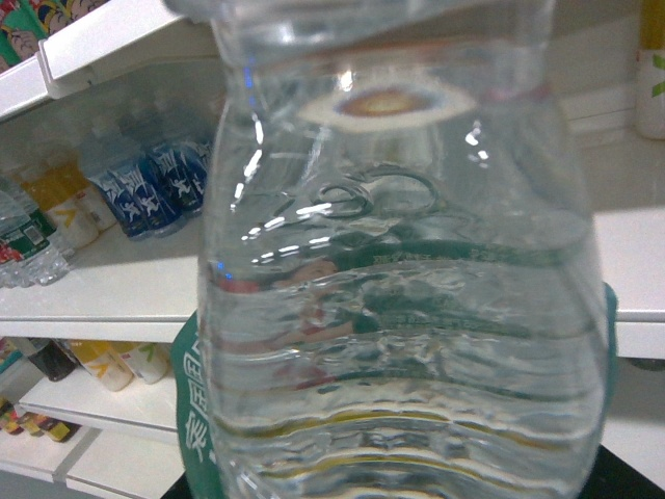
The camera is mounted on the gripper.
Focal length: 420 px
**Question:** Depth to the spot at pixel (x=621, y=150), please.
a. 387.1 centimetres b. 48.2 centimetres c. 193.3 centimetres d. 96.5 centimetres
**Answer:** b

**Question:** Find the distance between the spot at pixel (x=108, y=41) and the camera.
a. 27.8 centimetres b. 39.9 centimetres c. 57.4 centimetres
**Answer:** a

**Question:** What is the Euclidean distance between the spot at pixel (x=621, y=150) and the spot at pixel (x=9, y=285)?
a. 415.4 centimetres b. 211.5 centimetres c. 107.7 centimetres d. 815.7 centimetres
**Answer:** c

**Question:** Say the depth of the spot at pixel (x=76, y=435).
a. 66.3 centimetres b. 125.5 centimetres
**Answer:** b

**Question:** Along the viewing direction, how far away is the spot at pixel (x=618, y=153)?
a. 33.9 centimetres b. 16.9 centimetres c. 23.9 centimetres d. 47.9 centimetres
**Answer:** d

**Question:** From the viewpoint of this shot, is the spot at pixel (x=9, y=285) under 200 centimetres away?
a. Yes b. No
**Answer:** a

